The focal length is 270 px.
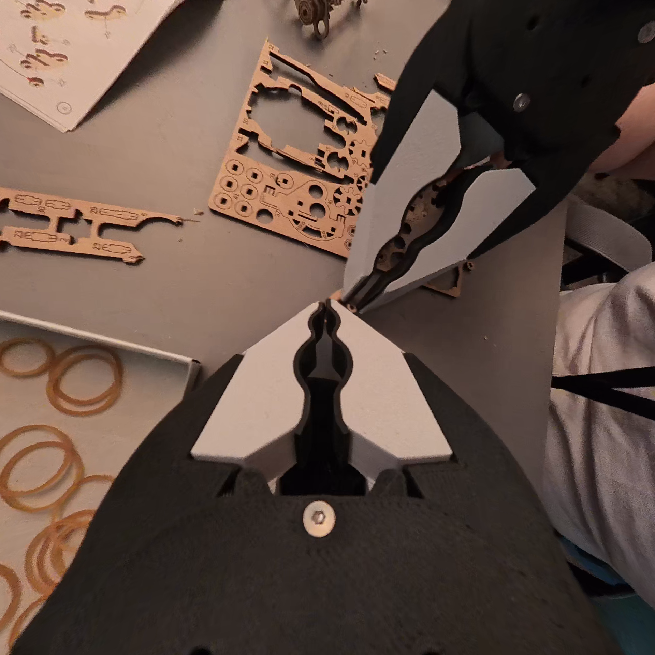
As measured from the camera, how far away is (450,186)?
0.467 feet

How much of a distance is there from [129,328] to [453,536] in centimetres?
15.6

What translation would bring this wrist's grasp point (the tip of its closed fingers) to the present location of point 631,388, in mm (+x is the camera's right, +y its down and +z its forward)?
(269, 68, 89)

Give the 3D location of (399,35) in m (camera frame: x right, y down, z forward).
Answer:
(0.063, -0.254, 0.239)

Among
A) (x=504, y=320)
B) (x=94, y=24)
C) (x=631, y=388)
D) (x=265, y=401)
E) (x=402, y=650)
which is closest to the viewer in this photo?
(x=402, y=650)

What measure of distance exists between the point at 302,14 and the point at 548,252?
0.271 metres

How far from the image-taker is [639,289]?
262 mm

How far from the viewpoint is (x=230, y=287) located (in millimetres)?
157

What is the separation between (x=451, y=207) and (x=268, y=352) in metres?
0.116

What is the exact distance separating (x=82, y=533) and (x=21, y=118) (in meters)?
0.203

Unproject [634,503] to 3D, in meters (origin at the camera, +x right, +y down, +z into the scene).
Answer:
(0.249, 0.143, 0.223)

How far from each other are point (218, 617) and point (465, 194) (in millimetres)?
158

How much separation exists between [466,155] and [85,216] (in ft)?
0.641

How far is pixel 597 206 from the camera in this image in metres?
1.464

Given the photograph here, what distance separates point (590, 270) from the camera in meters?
0.513

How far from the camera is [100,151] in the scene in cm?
14.9

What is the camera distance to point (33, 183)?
137 millimetres

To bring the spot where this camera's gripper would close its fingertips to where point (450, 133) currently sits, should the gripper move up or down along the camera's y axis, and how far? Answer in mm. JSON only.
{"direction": "up", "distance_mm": 69}

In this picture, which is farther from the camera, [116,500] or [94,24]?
[94,24]

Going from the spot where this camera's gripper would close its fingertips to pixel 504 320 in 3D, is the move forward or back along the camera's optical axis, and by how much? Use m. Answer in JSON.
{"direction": "forward", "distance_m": 0.065}

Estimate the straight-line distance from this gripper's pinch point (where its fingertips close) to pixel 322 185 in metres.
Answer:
0.087

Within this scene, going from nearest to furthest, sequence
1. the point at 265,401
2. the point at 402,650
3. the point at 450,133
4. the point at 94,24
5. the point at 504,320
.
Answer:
the point at 402,650 < the point at 265,401 < the point at 450,133 < the point at 94,24 < the point at 504,320

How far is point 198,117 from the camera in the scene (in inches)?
6.68

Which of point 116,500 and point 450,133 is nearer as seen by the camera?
point 116,500

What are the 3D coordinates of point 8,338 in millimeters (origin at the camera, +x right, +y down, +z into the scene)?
(-142, 5, 122)

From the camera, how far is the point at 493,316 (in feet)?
0.704

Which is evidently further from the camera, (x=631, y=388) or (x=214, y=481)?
(x=631, y=388)
